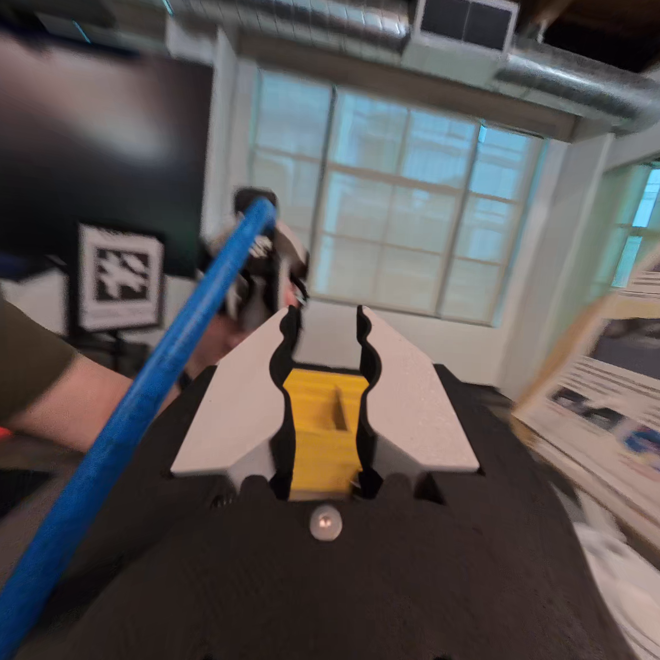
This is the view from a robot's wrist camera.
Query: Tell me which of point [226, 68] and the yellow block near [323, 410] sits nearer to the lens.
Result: The yellow block near [323, 410] sits closer.
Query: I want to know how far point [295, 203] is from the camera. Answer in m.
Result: Its depth is about 2.81m.
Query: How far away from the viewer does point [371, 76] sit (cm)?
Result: 256cm or so.
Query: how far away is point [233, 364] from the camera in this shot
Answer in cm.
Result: Somewhere near 9cm.
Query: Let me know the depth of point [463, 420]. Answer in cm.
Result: Depth: 7cm.
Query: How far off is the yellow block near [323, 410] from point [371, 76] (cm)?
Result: About 323cm apart.
